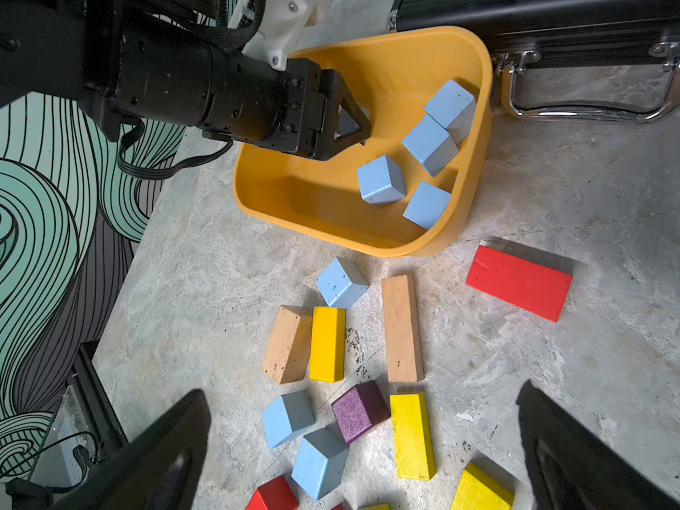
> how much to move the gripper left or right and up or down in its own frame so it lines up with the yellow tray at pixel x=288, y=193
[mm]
Shift 81 millimeters to the left and 43 millimeters down.
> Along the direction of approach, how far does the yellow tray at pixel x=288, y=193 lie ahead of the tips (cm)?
28.3 centimeters or so.
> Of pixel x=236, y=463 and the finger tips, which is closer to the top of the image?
The finger tips are nearer the top of the image than pixel x=236, y=463.
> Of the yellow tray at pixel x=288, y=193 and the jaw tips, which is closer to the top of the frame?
The yellow tray at pixel x=288, y=193 is closer to the top edge than the jaw tips.
